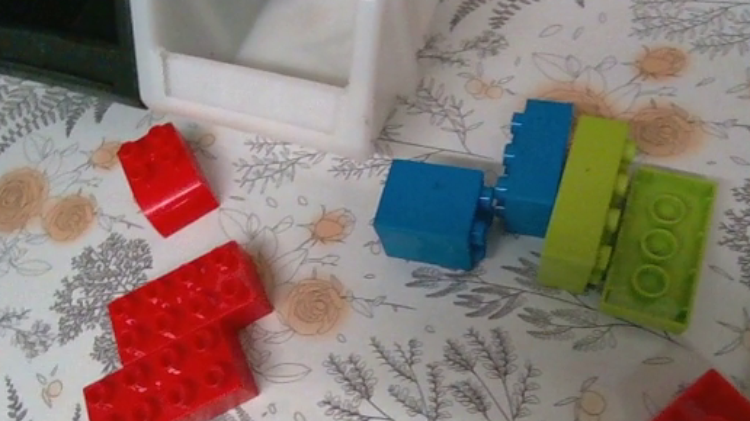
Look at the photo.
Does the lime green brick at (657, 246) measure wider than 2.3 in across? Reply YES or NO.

NO

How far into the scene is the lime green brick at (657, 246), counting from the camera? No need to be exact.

roughly 9 in

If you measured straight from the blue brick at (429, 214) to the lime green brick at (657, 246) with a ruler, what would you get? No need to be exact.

roughly 4 in

